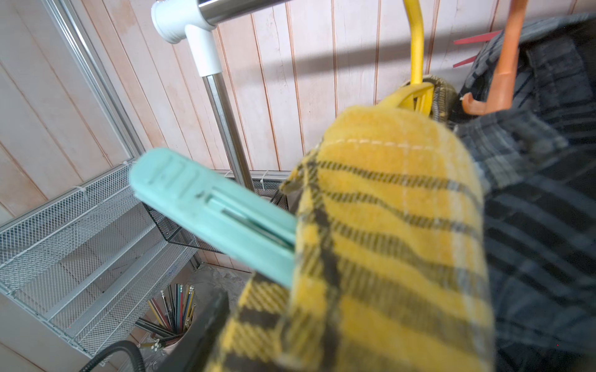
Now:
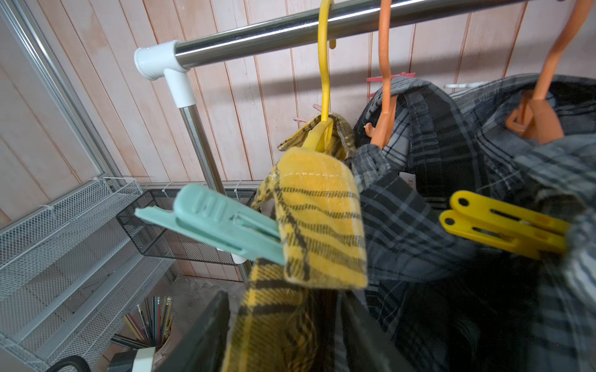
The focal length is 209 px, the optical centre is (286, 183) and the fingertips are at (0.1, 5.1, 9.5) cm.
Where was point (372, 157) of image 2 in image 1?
[510, 131]
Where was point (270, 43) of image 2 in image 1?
out of view
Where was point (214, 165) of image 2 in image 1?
[241, 149]
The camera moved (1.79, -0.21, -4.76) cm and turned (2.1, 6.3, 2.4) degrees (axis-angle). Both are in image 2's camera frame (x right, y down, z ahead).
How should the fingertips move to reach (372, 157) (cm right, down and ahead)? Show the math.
Same point in image 1: (510, 131)
Lens distortion: small
Corrected for the turn = (510, 131) rotated by (-2.1, -6.3, -2.4) degrees = (462, 136)
Parallax in x = 462 - 372 = 90 px
Pixels from centre = 462 - 286 = 176 px
Depth = (focal length * move right - pixels from centre * move ahead) / parallax = (209 * 1.79 - 176 * (-4.76)) / 90 = (374.11 - (-837.76)) / 90 = 1211.87 / 90 = 13.5 cm
Right of the camera = (x - centre x) * depth / focal length = (372 - 286) * 13.5 / 209 = 5.6 cm
Down from the camera = (y - centre y) * depth / focal length = (157 - 183) * 13.5 / 209 = -1.7 cm
Offset = (right, down, depth) - fingertips = (5.6, -1.7, 13.5) - (0.1, 5.1, 9.5) = (5.5, -6.8, 4.0) cm
If I closed now, would that point be between the fingertips? no
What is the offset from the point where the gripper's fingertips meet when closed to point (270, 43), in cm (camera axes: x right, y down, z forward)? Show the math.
Same point in image 1: out of view, so can't triangulate
Depth: about 17.9 cm
Right of the camera: about -1.3 cm
Down from the camera: about -11.2 cm
Offset = (right, down, depth) - fingertips = (-1.3, -11.2, 17.9) - (0.1, 5.1, 9.5) = (-1.4, -16.3, 8.4) cm
If I closed now, would that point be between the fingertips? no
